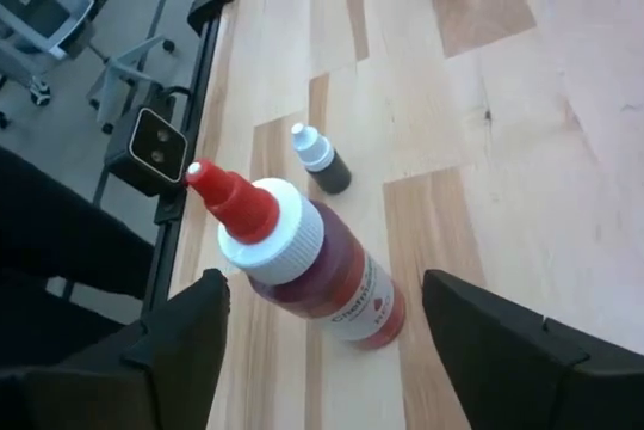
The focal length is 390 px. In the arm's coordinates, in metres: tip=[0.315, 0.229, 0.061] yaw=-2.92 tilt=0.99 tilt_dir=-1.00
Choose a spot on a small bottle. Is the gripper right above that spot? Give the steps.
Small bottle: at (324, 165)
Spot straight below the gripper: (334, 291)
Offset right in the image ≈ -0.018 m
Offset up in the image ≈ 0.085 m
Image right, in the arm's axes = (cos(yaw), sin(yaw)) = (cos(-2.92), sin(-2.92)) = (-0.976, -0.220)
Image up, in the arm's axes = (-sin(yaw), cos(yaw)) = (0.220, -0.976)
Move = offset right × image right + offset up × image up = -0.018 × (-0.976, -0.220) + 0.085 × (0.220, -0.976) = (0.036, -0.079) m
New position = tip + move = (0.315, 0.229) + (0.036, -0.079) = (0.351, 0.150) m
Distance to move = √(0.036² + (-0.079)²) = 0.087 m
Lined up (within 0.02 m)? 0.087 ≥ 0.02, so no
